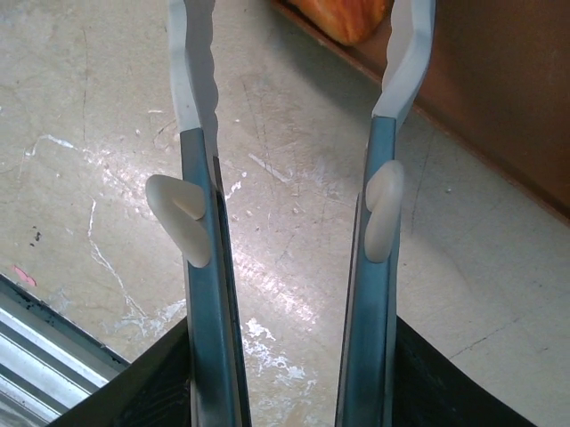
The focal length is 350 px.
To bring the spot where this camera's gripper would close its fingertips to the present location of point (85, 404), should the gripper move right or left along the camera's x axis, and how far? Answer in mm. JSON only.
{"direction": "left", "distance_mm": 33}

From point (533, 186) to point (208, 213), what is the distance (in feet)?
0.575

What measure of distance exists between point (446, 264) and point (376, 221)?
13.8cm

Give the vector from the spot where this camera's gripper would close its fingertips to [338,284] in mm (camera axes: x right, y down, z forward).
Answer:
(29, 9, 105)

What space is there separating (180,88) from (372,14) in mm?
107

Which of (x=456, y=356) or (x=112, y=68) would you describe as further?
(x=456, y=356)

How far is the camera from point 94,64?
0.185 m

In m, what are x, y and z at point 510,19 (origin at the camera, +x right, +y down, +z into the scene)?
(0.105, -0.090, 0.161)

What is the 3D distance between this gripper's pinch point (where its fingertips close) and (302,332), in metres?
0.122

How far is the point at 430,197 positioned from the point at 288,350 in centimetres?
12.3

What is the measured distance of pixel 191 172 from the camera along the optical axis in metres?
0.086

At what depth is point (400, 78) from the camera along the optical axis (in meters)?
0.093

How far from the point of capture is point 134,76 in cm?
18.5

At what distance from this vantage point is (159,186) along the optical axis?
0.251 feet

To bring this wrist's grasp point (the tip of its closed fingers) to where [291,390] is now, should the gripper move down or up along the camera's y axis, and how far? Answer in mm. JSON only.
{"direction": "down", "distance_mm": 80}

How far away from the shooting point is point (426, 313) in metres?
0.201

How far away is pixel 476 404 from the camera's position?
5.3 cm

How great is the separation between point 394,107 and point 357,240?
0.038m

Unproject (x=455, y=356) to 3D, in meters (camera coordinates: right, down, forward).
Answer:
(0.101, 0.086, 0.205)

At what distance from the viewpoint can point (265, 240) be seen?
0.199 meters

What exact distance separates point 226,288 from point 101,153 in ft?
0.512

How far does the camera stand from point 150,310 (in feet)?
0.708

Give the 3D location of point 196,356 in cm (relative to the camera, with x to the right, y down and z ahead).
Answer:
(-1.9, 3.1, 7.5)

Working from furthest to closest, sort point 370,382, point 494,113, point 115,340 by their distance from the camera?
1. point 115,340
2. point 494,113
3. point 370,382

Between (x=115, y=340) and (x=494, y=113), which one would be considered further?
(x=115, y=340)

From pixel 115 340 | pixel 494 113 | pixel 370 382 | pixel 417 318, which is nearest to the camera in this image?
pixel 370 382
